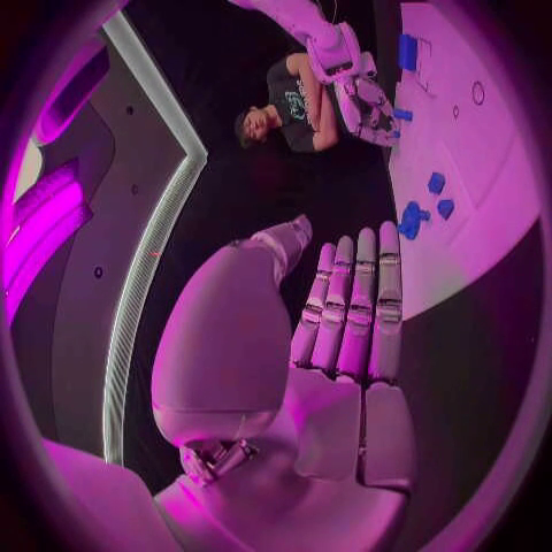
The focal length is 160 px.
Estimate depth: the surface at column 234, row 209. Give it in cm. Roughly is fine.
111 cm
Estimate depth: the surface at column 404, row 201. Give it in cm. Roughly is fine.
23 cm
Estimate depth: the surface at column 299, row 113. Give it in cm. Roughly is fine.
68 cm
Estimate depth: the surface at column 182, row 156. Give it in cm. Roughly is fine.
132 cm
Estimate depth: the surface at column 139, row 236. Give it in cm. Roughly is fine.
116 cm
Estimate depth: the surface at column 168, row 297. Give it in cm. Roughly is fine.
116 cm
